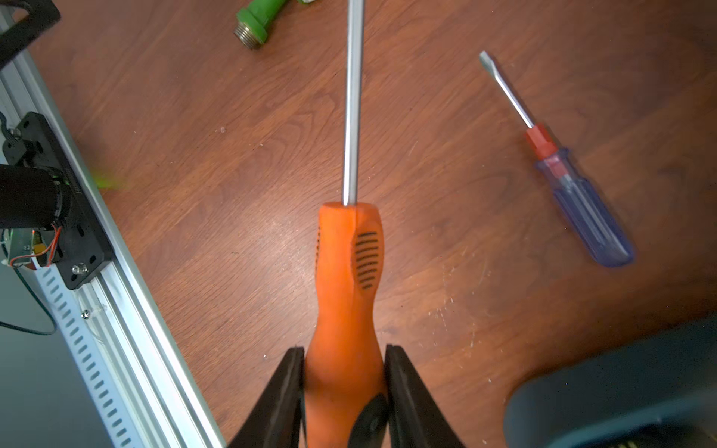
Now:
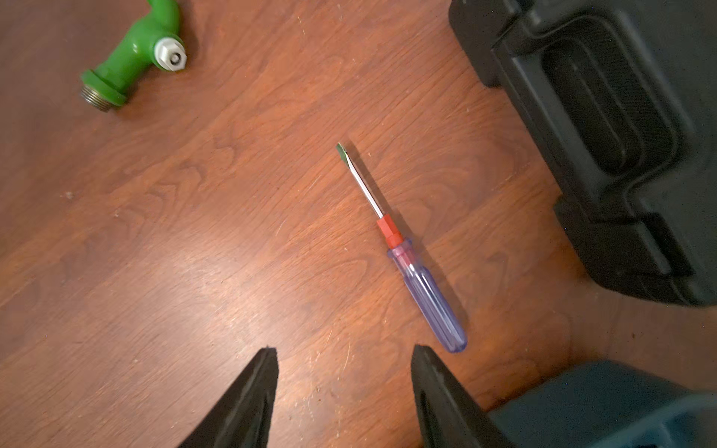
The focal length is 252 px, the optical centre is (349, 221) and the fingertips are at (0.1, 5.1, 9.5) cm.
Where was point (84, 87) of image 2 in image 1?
[238, 24]
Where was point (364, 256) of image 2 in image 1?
[504, 172]
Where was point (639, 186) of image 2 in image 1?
out of view
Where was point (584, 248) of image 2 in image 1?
out of view
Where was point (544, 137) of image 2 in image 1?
out of view
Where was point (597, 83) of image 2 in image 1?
out of view
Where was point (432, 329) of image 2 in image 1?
[584, 245]
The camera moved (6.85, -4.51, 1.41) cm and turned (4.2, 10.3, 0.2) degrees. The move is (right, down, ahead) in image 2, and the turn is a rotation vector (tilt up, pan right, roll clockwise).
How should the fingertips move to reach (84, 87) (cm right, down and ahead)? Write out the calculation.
Same point in image 1: (238, 24)
Lens distortion: small
With the camera's turn undone = (238, 24) rotated by (-4.2, -10.3, -0.2) degrees = (186, 35)
Disparity in x = 186 - 84 = 102 px
Pixels from centre = 186 - 349 = -163 px
Depth = (focal length * move right - pixels from centre * move ahead) / disparity = (252 * 6.85 - (-163) * 1.41) / 102 = (1726.2 - (-229.83)) / 102 = 1956.03 / 102 = 19.2 cm
Right of the camera: about -20.3 cm
Down from the camera: about -9.6 cm
Offset = (right, down, depth) - fingertips = (-20.3, -9.6, 19.2) - (0.1, 5.1, 9.5) = (-20.4, -14.7, 9.7) cm
Between the fingers? no
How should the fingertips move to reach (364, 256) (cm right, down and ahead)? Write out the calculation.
Same point in image 1: (504, 172)
Lens distortion: small
With the camera's turn undone = (504, 172) rotated by (-4.2, -10.3, -0.2) degrees = (446, 194)
Disparity in x = 446 - 364 = 82 px
Pixels from centre = 446 - 349 = 97 px
Depth = (focal length * move right - pixels from centre * move ahead) / disparity = (252 * 6.85 - 97 * 1.41) / 82 = (1726.2 - 136.77) / 82 = 1589.43 / 82 = 19.4 cm
Right of the camera: about 1.2 cm
Down from the camera: about 2.5 cm
Offset = (right, down, depth) - fingertips = (1.2, 2.5, 19.4) - (0.1, 5.1, 9.5) = (1.1, -2.6, 9.9) cm
Between the fingers? no
